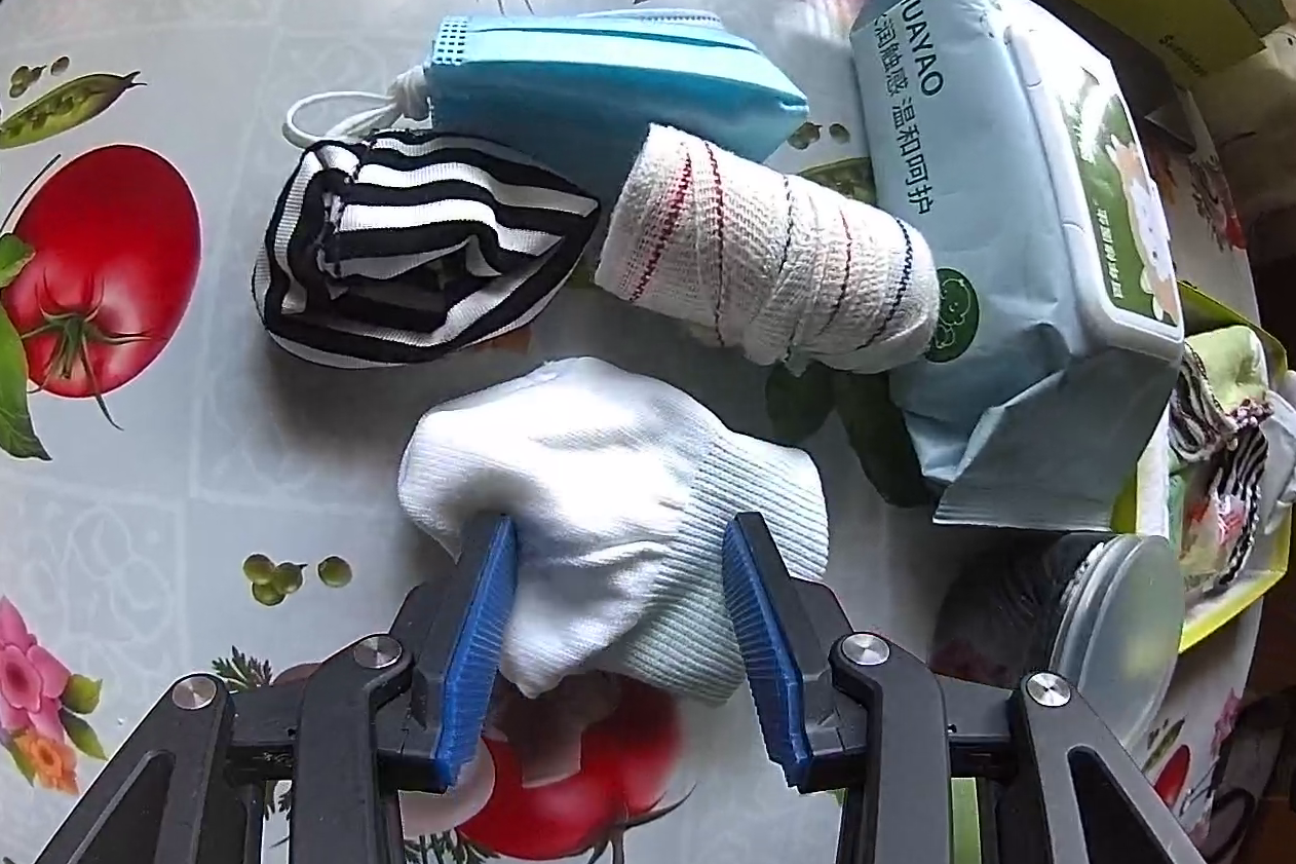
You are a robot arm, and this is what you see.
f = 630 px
Suppose a robot labels objects in order along a horizontal pass, and the striped black-and-white sock seen at column 414, row 257 gets an earlier label than the folded blue face mask. Did it start at the right or left?

Left

Which piece, left or right, would the striped black-and-white sock seen at column 414, row 257 land in if the picture were sliced top to bottom at a point between the striped black-and-white sock seen at column 414, row 257 and the folded blue face mask?

Left

If y grows downward from the top of the photo, does the striped black-and-white sock seen at column 414, row 257 have a smaller y than the bunched white sock seen at column 609, row 483?

Yes

